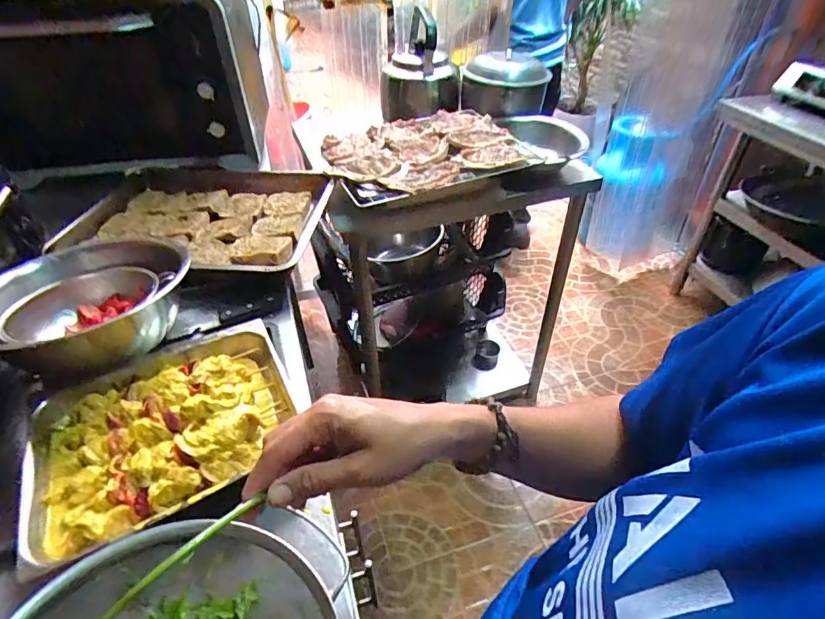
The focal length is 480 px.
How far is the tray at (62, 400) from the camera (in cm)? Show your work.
Edge pixels: (15, 529), (276, 349)
Physical size: about 35.9 cm
Apparent size = sqrt((276 - 15)^2 + (529 - 349)^2) = 317 px
Distance from the camera = focal length * physical size / apparent size = 480 * 35.9 / 317 = 54.4 cm
